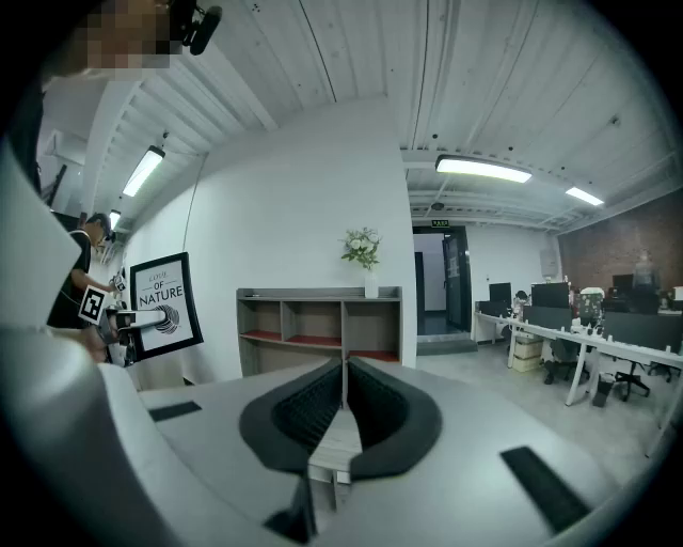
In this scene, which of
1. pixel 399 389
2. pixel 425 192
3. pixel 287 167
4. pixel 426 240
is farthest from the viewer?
pixel 426 240

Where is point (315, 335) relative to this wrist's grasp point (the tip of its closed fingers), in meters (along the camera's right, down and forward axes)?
(-0.153, 0.273, 0.745)

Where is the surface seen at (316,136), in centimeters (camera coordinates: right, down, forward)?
(-20.7, -104.3, 96.4)

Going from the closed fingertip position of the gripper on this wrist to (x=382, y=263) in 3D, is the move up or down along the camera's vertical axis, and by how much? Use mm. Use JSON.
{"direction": "up", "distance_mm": 122}

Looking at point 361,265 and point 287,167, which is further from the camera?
point 287,167

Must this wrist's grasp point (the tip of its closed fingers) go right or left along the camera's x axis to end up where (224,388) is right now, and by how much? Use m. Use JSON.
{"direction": "left", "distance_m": 0.053}

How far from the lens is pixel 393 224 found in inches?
31.97

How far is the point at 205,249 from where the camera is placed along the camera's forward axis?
1.10 meters

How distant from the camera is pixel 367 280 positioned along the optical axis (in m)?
0.73

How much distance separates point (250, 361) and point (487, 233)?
4.60 meters

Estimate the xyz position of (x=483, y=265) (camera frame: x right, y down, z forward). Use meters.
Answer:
(3.056, -0.248, 2.881)

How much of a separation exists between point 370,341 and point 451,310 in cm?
365.8

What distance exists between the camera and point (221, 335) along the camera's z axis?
3.290ft

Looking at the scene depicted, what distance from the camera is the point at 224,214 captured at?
1082 mm

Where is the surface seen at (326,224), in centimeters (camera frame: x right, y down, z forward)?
(-10.4, -29.5, 88.8)

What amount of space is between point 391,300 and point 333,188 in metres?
0.72

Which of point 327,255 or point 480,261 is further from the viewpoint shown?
point 480,261

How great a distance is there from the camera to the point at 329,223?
884 mm

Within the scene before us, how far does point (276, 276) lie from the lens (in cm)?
92.6

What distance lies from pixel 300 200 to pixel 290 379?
40.94 inches

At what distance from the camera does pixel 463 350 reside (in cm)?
267.9

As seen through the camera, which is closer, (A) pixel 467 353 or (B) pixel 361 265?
(B) pixel 361 265

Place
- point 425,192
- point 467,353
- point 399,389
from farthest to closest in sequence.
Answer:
point 467,353
point 425,192
point 399,389

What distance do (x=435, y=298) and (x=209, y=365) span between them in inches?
167.83

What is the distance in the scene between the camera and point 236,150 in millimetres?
1146

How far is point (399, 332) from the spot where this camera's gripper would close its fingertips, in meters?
0.63

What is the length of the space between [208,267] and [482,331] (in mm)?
4563
